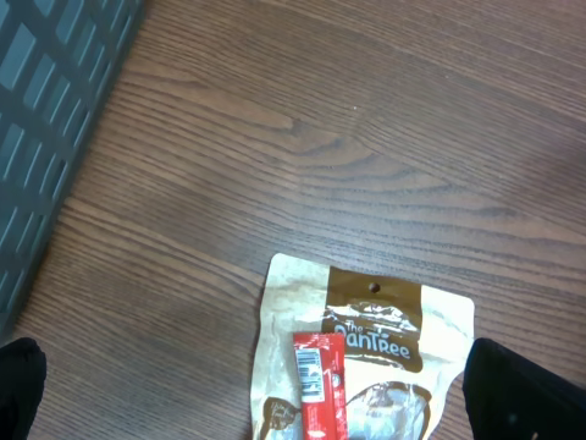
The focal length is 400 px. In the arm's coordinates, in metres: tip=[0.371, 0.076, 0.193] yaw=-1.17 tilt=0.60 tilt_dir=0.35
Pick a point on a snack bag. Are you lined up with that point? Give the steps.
Snack bag: at (405, 323)
Spot straight below the gripper: (236, 306)
Gap right in the picture ≈ 0.118 m
Gap up in the picture ≈ -0.010 m
Picture right, in the arm's axes = (cos(yaw), sin(yaw)) = (cos(-1.17), sin(-1.17)) = (0.390, -0.921)
Picture up, in the arm's axes = (-sin(yaw), cos(yaw)) = (0.921, 0.390)
Move = gap right * picture right + gap up * picture up = 0.118 * (0.390, -0.921) + (-0.010) * (0.921, 0.390) = (0.037, -0.113) m
Target = tip + move = (0.371, 0.076) + (0.037, -0.113) = (0.408, -0.037) m
Distance to move = sqrt(0.037^2 + (-0.113)^2) = 0.119 m
Lined up (within 0.02 m)? 0.119 >= 0.02, so no
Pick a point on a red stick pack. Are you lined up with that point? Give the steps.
Red stick pack: at (318, 346)
Spot straight below the gripper: (236, 306)
Gap right in the picture ≈ 0.054 m
Gap up in the picture ≈ -0.024 m
Picture right, in the arm's axes = (cos(yaw), sin(yaw)) = (cos(-1.17), sin(-1.17)) = (0.390, -0.921)
Picture up, in the arm's axes = (-sin(yaw), cos(yaw)) = (0.921, 0.390)
Move = gap right * picture right + gap up * picture up = 0.054 * (0.390, -0.921) + (-0.024) * (0.921, 0.390) = (-0.001, -0.059) m
Target = tip + move = (0.371, 0.076) + (-0.001, -0.059) = (0.370, 0.017) m
Distance to move = sqrt((-0.001)^2 + (-0.059)^2) = 0.059 m
Lined up (within 0.02 m)? 0.059 >= 0.02, so no
